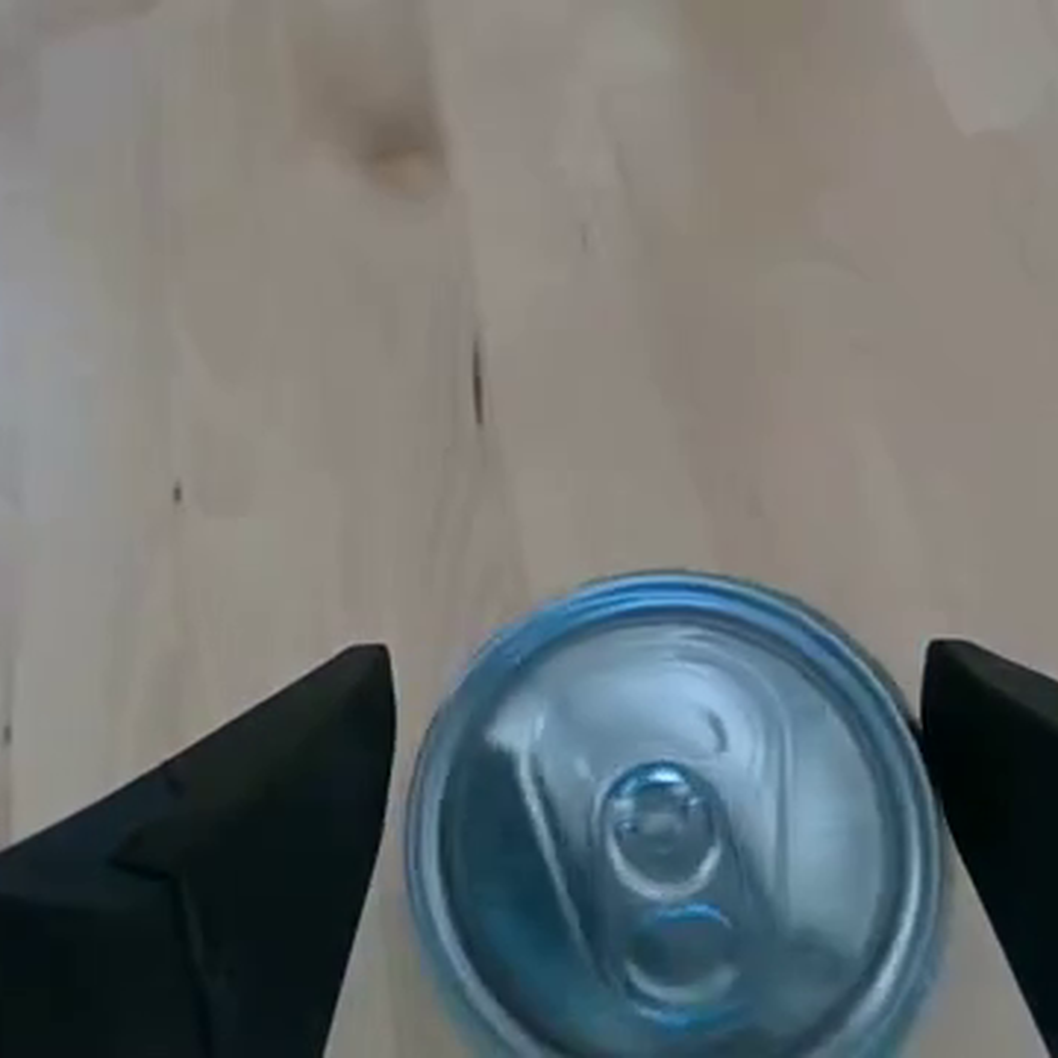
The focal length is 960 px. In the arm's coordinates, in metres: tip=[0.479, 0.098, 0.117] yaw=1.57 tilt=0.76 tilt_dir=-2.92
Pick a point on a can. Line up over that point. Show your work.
Can: at (662, 809)
Where the gripper would land: (658, 698)
Gap right in the picture ≈ 0.000 m
Gap up in the picture ≈ -0.012 m
Picture right, in the arm's axes = (cos(yaw), sin(yaw)) = (cos(1.57), sin(1.57)) = (0.001, 1.000)
Picture up, in the arm's axes = (-sin(yaw), cos(yaw)) = (-1.000, 0.001)
Move = gap right * picture right + gap up * picture up = 0.000 * (0.001, 1.000) + (-0.012) * (-1.000, 0.001) = (0.012, 0.000) m
Target = tip + move = (0.479, 0.098) + (0.012, 0.000) = (0.491, 0.098) m
Distance to move = sqrt(0.012^2 + 0.000^2) = 0.012 m
Already lined up (within 0.02 m)? 0.012 < 0.02, so yes
